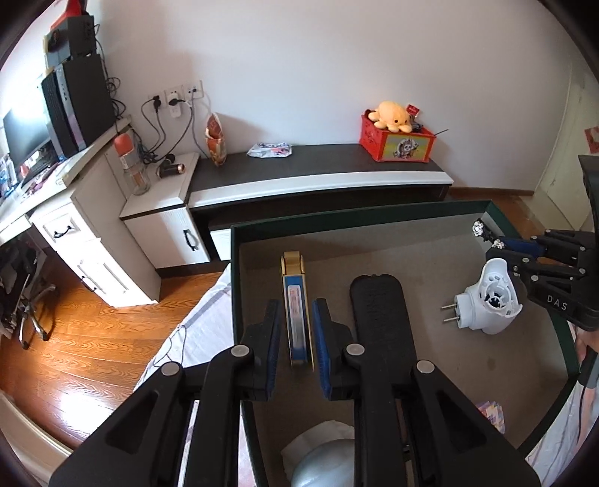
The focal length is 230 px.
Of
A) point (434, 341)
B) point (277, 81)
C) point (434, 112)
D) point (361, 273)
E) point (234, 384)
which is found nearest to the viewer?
point (234, 384)

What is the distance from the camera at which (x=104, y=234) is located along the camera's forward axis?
1.996 ft

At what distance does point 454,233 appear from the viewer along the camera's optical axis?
219mm

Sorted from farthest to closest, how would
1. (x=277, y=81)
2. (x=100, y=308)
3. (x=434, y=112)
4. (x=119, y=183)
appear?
(x=434, y=112) → (x=100, y=308) → (x=277, y=81) → (x=119, y=183)

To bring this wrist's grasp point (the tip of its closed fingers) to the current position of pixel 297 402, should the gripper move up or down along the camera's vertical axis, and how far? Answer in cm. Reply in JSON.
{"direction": "down", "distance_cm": 6.9}

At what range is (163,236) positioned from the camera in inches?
32.69

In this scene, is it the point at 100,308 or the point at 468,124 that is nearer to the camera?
the point at 100,308

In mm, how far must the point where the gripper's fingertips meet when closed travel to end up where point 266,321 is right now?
36

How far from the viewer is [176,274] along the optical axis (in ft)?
3.39

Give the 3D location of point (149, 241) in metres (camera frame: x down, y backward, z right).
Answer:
(-0.022, -0.839, -0.610)

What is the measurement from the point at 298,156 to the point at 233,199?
14.75 inches

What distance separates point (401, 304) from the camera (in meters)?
0.16

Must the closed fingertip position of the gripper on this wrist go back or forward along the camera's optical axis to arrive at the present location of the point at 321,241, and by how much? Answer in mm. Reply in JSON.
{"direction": "forward", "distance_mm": 57}

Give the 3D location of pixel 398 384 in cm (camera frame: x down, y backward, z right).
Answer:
(4.5, -6.1, 3.5)

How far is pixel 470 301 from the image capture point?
141 mm

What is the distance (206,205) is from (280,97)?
0.57 m

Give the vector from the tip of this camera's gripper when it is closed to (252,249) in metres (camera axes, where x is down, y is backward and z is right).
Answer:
(-0.032, -0.045, -0.032)

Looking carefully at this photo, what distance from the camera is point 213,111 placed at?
2.781ft

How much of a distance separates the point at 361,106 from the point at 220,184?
2.495ft

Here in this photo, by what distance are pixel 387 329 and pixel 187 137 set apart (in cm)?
110.1

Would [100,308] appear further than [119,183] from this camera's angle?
Yes

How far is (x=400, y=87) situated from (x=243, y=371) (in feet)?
4.21

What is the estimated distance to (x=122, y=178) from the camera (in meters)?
0.71

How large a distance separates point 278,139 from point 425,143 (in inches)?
28.19

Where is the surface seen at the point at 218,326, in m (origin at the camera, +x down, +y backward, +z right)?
(0.063, -0.168, -0.060)

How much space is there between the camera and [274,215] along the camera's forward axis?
2.915 ft

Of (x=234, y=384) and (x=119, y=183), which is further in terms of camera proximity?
(x=119, y=183)
